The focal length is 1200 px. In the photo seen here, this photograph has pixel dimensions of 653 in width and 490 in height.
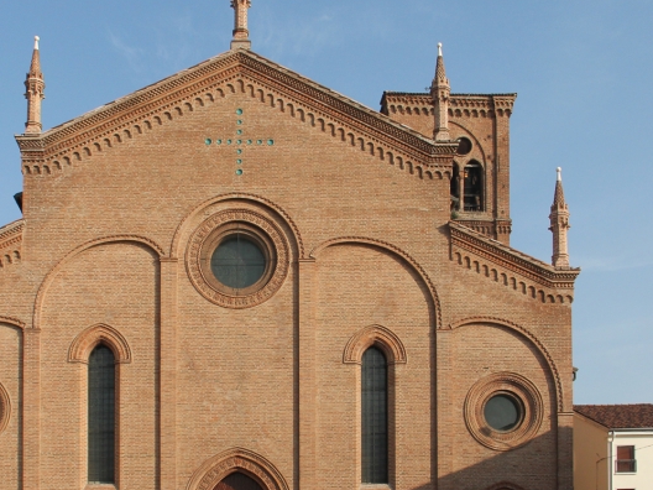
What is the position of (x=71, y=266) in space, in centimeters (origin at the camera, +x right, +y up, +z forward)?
(-690, -58, 3208)

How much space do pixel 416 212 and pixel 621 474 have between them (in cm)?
1722

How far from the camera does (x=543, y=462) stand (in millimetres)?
31369

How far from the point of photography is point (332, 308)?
31984 millimetres

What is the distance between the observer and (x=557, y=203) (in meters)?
32.9

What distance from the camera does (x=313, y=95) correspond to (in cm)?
3302

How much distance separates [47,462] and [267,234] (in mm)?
8404

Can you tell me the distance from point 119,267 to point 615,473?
21.7m

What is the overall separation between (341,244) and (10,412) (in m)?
9.89

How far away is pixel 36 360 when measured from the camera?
3130 centimetres

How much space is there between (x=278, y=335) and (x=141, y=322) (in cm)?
368

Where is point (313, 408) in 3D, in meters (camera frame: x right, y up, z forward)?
(-0.34, -4.29, 31.31)

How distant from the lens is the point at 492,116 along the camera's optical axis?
45422mm

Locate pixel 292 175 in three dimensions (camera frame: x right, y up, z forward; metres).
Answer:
(-0.93, 1.90, 32.73)

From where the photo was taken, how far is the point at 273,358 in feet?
104

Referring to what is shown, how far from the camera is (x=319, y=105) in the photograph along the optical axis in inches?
1301

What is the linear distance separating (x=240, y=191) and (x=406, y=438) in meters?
7.99

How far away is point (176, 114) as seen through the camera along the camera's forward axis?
1296 inches
